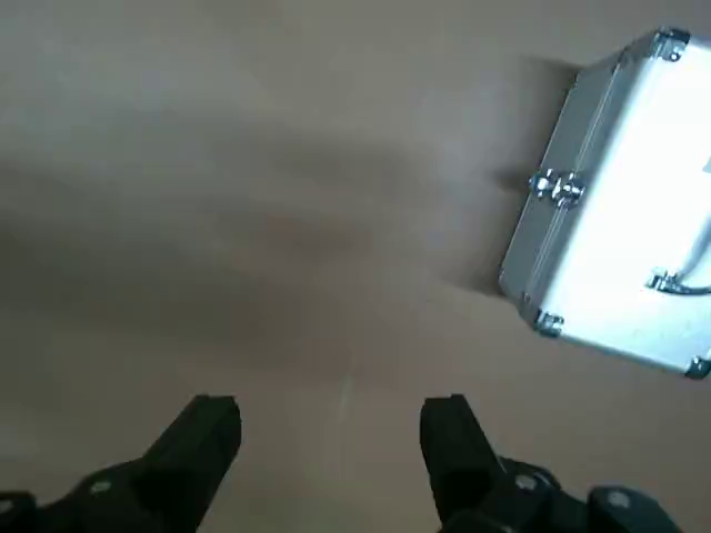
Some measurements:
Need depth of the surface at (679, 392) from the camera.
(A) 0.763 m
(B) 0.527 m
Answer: (B) 0.527 m
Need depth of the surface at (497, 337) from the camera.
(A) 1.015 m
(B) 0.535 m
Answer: (B) 0.535 m
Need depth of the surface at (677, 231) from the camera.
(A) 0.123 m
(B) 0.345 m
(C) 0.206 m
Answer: (B) 0.345 m
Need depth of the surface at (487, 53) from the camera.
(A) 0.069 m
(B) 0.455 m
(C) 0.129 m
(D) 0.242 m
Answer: (B) 0.455 m
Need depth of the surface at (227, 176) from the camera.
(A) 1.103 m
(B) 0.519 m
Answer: (B) 0.519 m
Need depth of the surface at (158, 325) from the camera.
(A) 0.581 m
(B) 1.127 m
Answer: (A) 0.581 m
